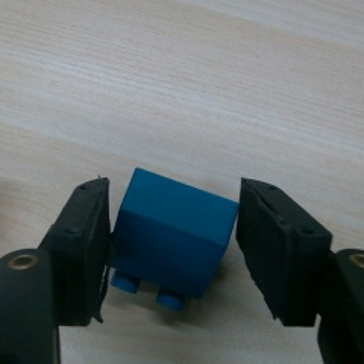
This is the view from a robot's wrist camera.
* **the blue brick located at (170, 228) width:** 30 millimeters
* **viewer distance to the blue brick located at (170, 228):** 87 millimeters
